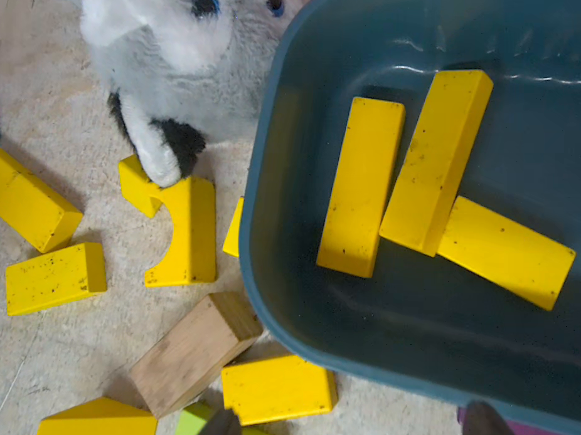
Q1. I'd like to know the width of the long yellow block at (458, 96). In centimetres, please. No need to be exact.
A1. 3 cm.

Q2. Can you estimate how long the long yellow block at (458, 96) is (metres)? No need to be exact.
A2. 0.09 m.

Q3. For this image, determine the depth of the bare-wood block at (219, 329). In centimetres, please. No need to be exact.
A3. 22 cm.

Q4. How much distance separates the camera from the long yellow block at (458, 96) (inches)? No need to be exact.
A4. 9 in.

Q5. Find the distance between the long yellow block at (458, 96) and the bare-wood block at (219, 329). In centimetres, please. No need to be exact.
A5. 17 cm.

